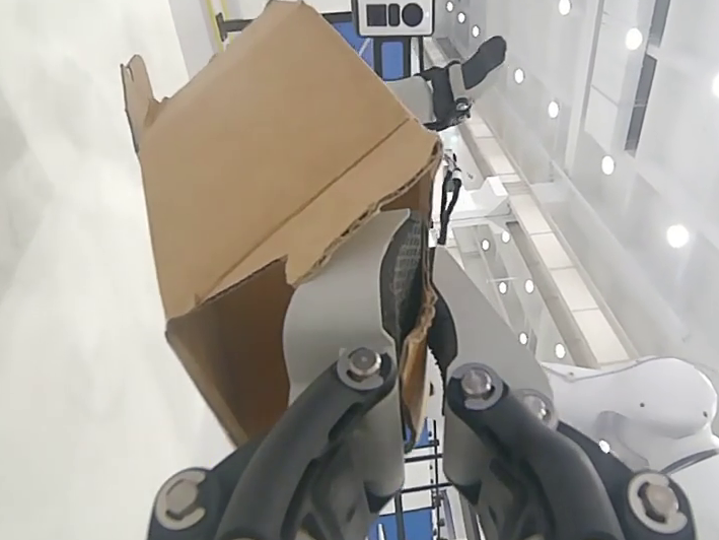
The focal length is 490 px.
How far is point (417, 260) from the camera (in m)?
0.121
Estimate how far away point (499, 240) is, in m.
7.253
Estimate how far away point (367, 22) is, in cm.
38.7
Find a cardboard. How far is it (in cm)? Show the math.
Position in the image: (287, 140)
Endpoints: (159, 283), (376, 76)
Apparent span = sqrt((376 - 159)**2 + (283 - 76)**2) = 300 px
Actual span ~ 7.5 cm
Distance = focal length * actual span / apparent span = 490 * 7.5 / 300 = 12.2 cm
